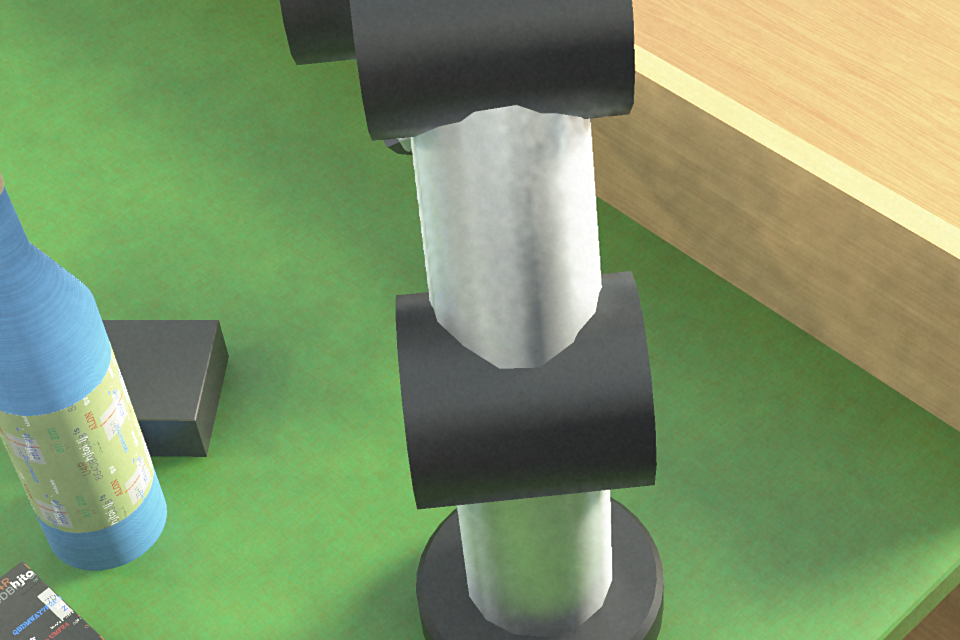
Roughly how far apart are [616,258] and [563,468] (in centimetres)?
39.9

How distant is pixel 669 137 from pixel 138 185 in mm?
418

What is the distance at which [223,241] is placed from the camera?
1.209 metres

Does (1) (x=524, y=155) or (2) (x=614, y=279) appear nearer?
(1) (x=524, y=155)

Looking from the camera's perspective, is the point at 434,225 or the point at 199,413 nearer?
the point at 434,225

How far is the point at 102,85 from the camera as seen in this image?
1.345 meters

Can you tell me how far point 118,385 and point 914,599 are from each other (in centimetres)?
47.8

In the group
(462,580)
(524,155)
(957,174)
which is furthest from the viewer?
(957,174)

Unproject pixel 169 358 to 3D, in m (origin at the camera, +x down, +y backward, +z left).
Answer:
(0.025, -1.081, 0.204)

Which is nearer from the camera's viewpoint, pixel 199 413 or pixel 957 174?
pixel 199 413

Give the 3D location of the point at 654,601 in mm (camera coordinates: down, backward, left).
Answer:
(159, -933, -99)

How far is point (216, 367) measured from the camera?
109.6cm

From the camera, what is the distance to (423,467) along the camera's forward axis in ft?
2.578

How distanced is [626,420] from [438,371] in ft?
0.301

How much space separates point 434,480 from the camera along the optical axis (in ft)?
2.595

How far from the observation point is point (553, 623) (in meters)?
0.913

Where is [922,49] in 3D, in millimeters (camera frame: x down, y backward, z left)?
(-428, -2604, -699)

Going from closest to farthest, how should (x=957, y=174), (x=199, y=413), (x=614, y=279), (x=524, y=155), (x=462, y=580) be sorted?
(x=524, y=155) → (x=614, y=279) → (x=462, y=580) → (x=199, y=413) → (x=957, y=174)

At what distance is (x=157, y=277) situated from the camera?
1.189m

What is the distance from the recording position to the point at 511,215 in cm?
74.4

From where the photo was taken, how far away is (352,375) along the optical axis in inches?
43.74

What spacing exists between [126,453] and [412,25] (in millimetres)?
385

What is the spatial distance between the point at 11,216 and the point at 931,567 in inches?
22.08
